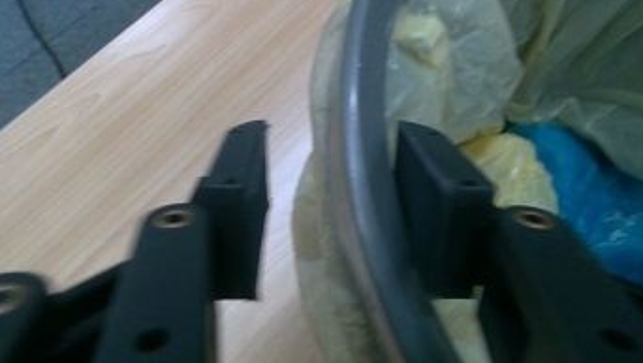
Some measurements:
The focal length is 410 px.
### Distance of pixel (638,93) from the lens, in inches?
9.1 in

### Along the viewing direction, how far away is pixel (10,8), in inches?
45.2 in

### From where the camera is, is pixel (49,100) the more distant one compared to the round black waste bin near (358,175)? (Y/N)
Y

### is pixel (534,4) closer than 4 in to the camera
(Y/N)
N

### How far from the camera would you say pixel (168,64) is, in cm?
41.9 cm

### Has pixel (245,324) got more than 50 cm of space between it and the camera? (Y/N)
N

